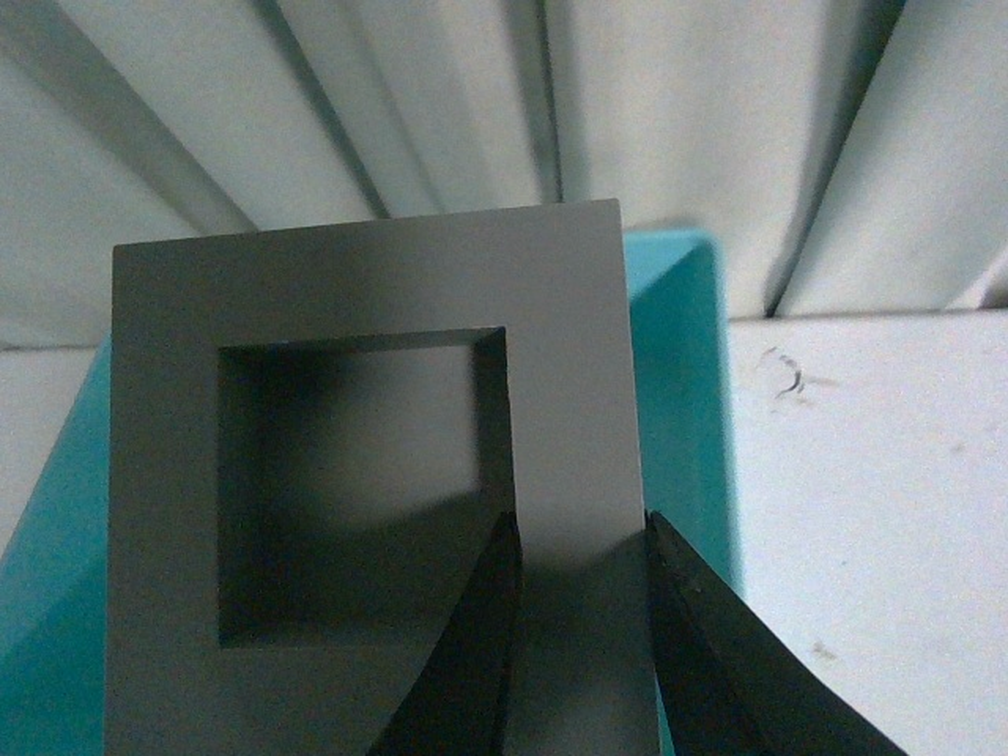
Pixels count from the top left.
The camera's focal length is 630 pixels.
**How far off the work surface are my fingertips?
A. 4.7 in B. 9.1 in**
B.

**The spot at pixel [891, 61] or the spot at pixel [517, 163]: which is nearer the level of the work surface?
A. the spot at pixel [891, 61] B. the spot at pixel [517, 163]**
B.

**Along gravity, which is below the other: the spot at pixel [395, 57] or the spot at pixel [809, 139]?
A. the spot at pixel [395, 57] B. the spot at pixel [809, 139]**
B.

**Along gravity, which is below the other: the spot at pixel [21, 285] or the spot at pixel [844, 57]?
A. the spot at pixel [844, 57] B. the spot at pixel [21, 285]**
B.

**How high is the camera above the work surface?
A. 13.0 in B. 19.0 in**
A.

